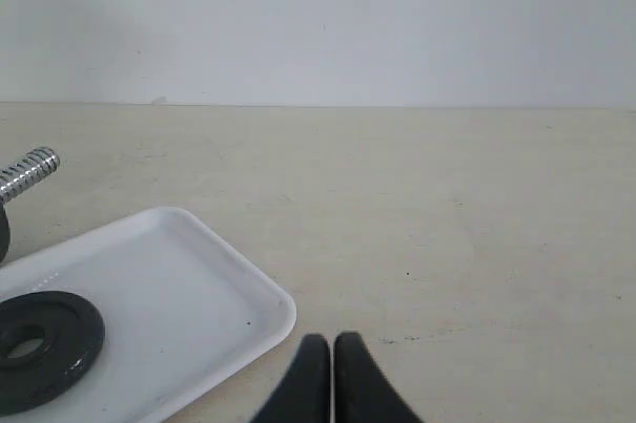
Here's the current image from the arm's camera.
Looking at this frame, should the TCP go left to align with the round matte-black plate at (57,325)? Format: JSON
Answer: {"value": true}
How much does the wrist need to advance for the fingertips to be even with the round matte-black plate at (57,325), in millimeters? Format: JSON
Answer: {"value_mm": 183}
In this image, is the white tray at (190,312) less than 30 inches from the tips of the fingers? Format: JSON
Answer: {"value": true}
